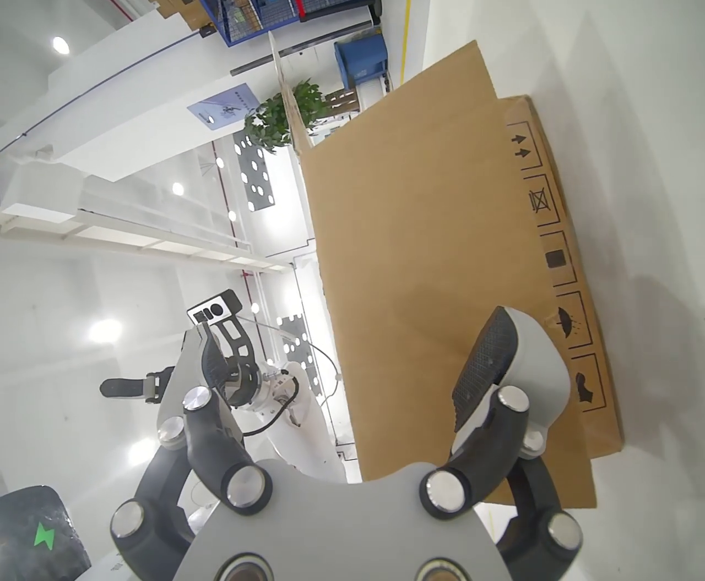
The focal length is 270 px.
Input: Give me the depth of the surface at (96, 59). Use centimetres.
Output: ~298.2 cm.
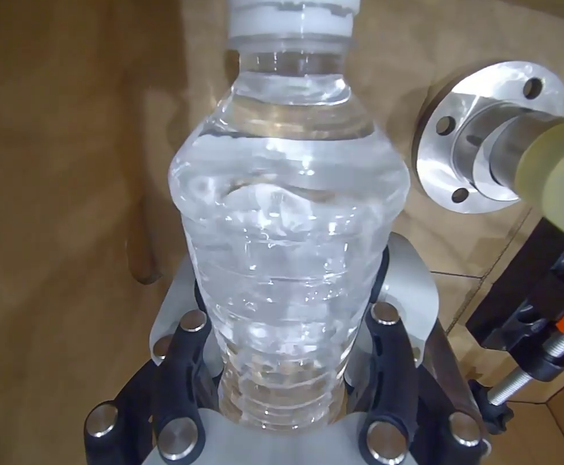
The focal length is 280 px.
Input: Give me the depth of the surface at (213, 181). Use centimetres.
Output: ~6.1 cm.
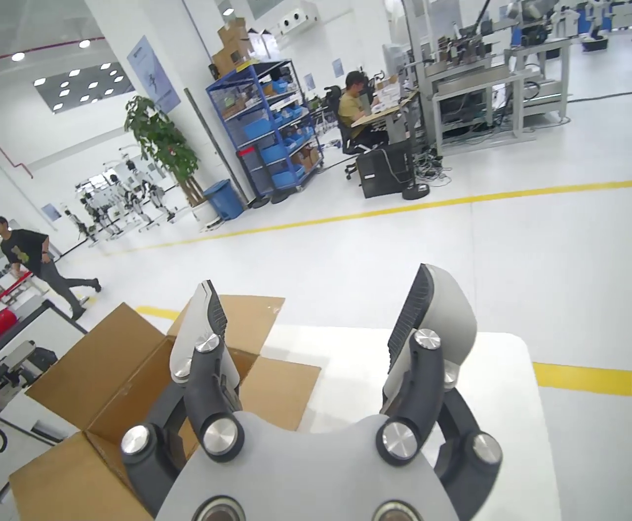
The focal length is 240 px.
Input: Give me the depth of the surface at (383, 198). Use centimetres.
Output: ~252.6 cm.
